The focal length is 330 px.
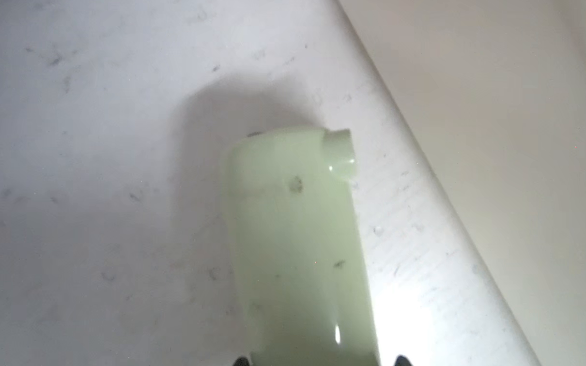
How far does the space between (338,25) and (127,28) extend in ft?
0.22

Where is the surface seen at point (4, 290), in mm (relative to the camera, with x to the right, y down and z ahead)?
(-83, 29, 101)

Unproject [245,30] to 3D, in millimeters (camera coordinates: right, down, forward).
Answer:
(-15, -46, 107)

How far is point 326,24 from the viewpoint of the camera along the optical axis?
0.11 metres

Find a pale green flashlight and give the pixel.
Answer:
(299, 254)

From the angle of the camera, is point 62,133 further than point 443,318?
No

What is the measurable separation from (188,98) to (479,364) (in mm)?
144

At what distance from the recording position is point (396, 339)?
4.72 inches

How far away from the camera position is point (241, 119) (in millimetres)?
108

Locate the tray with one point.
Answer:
(485, 102)

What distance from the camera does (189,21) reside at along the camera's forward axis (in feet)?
0.34

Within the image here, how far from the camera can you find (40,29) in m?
0.10

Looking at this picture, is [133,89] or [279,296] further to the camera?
[133,89]

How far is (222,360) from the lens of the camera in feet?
0.36

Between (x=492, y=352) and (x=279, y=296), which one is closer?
(x=279, y=296)

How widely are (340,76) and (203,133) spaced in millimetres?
49

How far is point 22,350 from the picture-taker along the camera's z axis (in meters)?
0.10

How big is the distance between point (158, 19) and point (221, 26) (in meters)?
0.02

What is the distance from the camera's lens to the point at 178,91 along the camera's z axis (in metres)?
0.10
